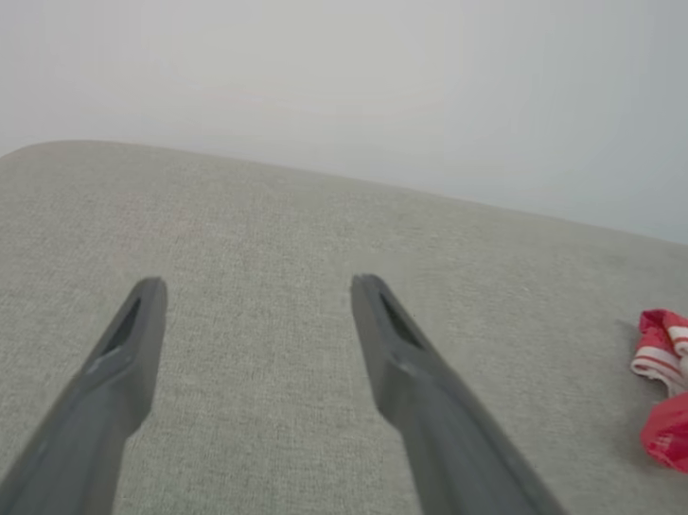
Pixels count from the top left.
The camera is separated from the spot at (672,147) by 71.2 centimeters.
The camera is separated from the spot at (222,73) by 57.6 centimeters.
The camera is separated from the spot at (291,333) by 27.4 centimeters.
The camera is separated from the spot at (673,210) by 77.2 centimeters.
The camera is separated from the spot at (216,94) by 59.1 centimeters.
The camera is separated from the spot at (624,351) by 33.4 centimeters.
